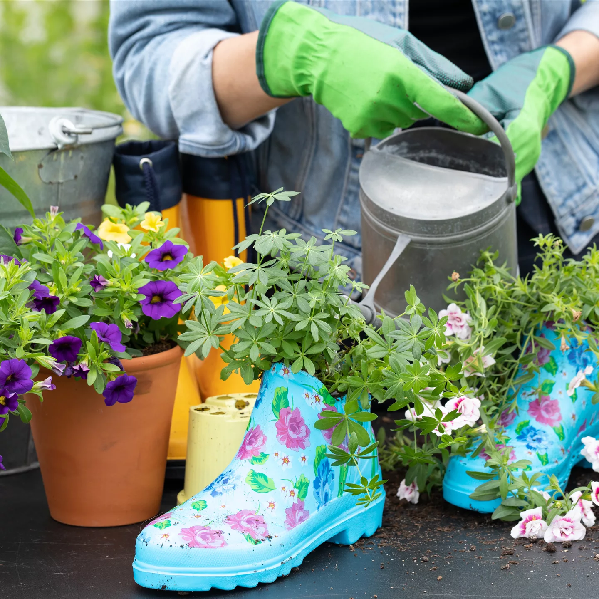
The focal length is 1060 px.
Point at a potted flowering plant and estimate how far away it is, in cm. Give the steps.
Pixel: (103, 359)
Endpoints: (105, 208), (105, 525)
Size in pixels = 525 - 208 = 317 px
Actual size ~ 29.8 cm
Distance = focal length * actual size / size in pixels = 1060 * 29.8 / 317 = 99.6 cm
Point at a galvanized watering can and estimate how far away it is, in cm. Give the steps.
Pixel: (435, 210)
Endpoints: (368, 320), (491, 115)
Size in pixels = sqrt((491 - 368)**2 + (320 - 115)**2) = 239 px
Actual size ~ 24.9 cm
Distance = focal length * actual size / size in pixels = 1060 * 24.9 / 239 = 110.4 cm
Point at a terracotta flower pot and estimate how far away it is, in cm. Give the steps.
Pixel: (106, 445)
Endpoints: (63, 522), (172, 348)
Size in pixels = sqrt((172 - 63)**2 + (522 - 348)**2) = 205 px
Actual size ~ 19.5 cm
Distance = focal length * actual size / size in pixels = 1060 * 19.5 / 205 = 100.8 cm
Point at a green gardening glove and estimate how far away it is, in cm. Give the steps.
Pixel: (526, 99)
Endpoints: (517, 201), (542, 47)
Size in pixels = sqrt((542 - 517)**2 + (201 - 47)**2) = 156 px
Actual size ~ 18.6 cm
Distance = focal length * actual size / size in pixels = 1060 * 18.6 / 156 = 126.4 cm
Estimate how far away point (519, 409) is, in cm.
107.8
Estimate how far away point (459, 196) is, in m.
1.104
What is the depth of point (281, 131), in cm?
143.4
